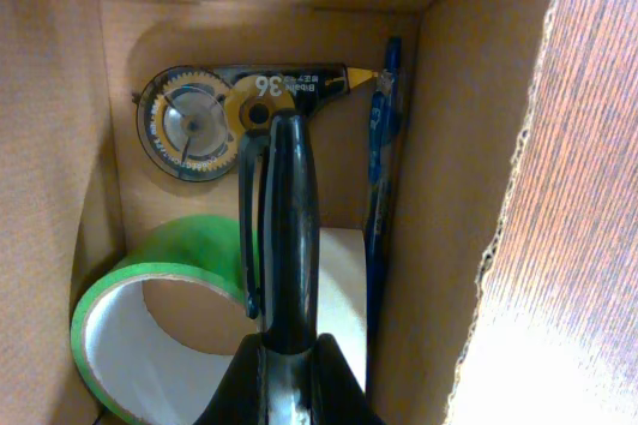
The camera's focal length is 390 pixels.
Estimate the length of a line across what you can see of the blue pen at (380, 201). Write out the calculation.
True size ≈ 13.1 cm
Endpoints: (375, 336), (388, 43)
Apparent size = sqrt((388 - 375)^2 + (336 - 43)^2) = 293 px
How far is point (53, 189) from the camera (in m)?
0.148
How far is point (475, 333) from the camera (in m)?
0.081
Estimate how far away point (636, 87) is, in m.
0.149
